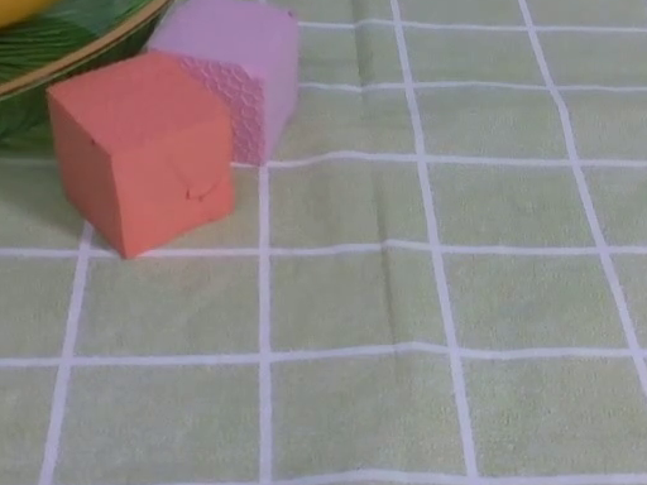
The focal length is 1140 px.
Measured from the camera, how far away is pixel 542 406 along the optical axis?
28.0 cm

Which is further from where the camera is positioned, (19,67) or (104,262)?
(19,67)

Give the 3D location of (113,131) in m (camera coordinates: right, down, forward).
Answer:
(-0.053, -0.028, 0.292)

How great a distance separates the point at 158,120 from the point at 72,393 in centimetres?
7.2

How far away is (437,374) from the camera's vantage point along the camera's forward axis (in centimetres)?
28.6

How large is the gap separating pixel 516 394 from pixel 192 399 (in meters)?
0.08

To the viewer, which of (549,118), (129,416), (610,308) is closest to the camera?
(129,416)

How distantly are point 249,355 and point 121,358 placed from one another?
31 mm

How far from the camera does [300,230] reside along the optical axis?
12.67 inches

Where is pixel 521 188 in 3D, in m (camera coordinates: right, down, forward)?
(0.059, -0.016, 0.341)

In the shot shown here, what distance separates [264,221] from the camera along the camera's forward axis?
1.062 feet

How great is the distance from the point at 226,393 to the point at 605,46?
0.665ft

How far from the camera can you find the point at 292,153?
0.35m

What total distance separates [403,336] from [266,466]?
5.4cm

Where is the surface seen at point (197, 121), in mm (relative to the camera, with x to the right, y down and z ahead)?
(-32, -31, 297)

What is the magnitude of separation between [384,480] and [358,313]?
0.05 metres

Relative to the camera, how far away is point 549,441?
0.27 meters

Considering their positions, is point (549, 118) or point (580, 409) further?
point (549, 118)

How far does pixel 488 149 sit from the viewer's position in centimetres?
35.4

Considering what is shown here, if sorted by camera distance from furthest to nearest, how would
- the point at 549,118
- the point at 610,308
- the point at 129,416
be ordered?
the point at 549,118 > the point at 610,308 > the point at 129,416

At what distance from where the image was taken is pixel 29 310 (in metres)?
0.30

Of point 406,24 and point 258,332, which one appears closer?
point 258,332

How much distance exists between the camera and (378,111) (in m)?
0.37
